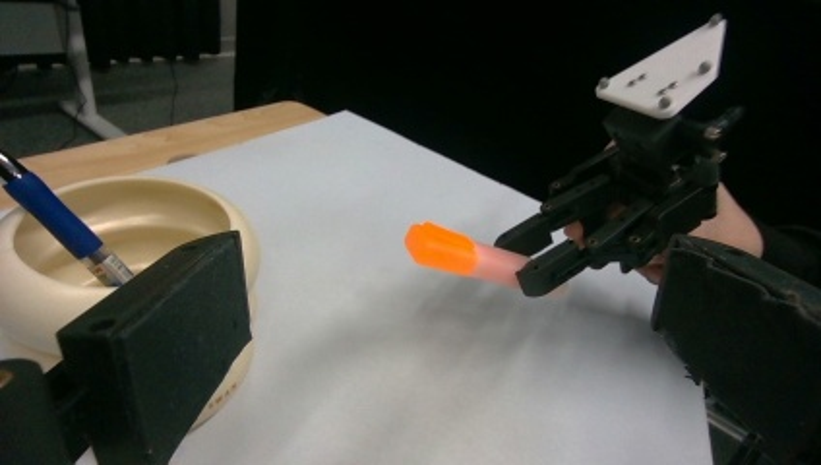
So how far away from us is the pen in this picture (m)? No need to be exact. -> Roughly 0.17 m.
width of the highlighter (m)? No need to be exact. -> Roughly 0.02 m.
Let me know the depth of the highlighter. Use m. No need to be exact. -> Roughly 0.23 m.
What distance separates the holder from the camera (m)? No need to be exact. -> Roughly 0.23 m.
